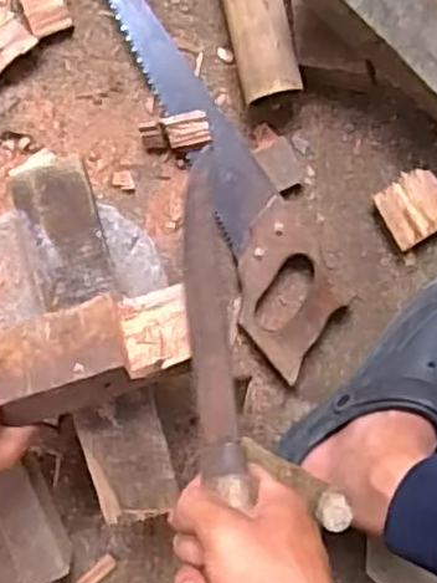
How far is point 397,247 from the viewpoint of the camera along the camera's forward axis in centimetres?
71.4

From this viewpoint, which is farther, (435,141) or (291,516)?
(435,141)

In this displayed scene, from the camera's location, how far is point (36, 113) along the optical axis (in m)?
0.686

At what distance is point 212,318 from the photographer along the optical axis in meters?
0.490

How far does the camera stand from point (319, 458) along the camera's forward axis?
0.643 metres

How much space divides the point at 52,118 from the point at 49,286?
0.190 meters

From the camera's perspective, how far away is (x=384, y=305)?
2.341ft

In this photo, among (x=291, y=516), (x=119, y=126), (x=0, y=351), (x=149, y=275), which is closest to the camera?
(x=291, y=516)

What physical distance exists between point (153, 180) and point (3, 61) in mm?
166

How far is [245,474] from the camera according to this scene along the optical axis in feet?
1.419

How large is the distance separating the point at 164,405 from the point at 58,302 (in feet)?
0.371

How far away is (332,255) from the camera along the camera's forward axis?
0.697 metres

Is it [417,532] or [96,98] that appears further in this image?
[96,98]

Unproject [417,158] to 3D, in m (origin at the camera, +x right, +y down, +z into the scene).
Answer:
(0.182, -0.121, 0.714)

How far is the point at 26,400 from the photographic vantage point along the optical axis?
0.515 m

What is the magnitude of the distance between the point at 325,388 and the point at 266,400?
0.055 meters

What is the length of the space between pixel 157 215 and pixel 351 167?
0.181 metres

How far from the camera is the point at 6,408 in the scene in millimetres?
513

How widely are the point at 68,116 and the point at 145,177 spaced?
8.8 centimetres

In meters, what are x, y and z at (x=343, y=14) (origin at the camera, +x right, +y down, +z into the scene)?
(0.094, -0.208, 0.587)

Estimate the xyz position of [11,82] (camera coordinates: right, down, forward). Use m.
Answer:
(-0.185, -0.187, 0.686)

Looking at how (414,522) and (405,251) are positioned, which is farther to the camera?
(405,251)

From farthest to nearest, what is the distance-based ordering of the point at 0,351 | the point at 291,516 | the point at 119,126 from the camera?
the point at 119,126
the point at 0,351
the point at 291,516
